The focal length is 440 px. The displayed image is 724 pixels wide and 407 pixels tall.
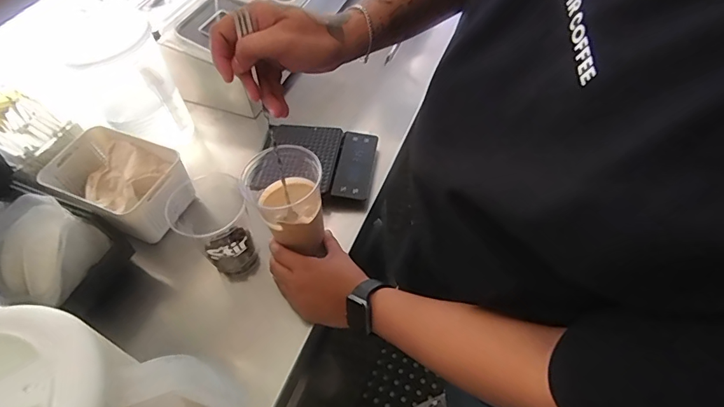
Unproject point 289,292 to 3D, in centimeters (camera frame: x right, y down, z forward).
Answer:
(-9.0, 11.1, 54.7)

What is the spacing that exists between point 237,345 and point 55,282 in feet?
2.157

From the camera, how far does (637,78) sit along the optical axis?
0.192 meters

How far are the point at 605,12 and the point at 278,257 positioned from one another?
0.430 meters

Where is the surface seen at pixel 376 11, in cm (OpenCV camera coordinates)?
(1.3, -17.5, 39.9)

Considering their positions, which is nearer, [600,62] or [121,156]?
[600,62]

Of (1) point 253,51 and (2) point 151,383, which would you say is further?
(1) point 253,51

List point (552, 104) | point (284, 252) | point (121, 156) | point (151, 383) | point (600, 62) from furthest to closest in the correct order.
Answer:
point (121, 156) > point (284, 252) > point (151, 383) > point (552, 104) > point (600, 62)

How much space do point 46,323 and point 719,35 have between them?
39.3 cm

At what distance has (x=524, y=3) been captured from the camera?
0.916 feet

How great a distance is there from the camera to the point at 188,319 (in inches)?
39.51

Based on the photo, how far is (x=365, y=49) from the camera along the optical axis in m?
0.427

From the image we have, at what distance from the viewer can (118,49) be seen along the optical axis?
76.1 centimetres

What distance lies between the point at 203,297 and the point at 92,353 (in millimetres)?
779

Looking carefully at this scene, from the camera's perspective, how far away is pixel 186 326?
1.002 meters

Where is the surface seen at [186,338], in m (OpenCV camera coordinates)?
(-0.402, 0.309, 0.997)

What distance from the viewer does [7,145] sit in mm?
596

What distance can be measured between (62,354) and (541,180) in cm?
30.8

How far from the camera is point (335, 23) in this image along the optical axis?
392 millimetres

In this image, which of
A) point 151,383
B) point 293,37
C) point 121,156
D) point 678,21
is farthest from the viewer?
point 121,156

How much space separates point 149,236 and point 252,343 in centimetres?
56.7

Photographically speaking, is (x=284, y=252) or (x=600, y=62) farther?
(x=284, y=252)

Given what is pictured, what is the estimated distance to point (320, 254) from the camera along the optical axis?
0.586 metres
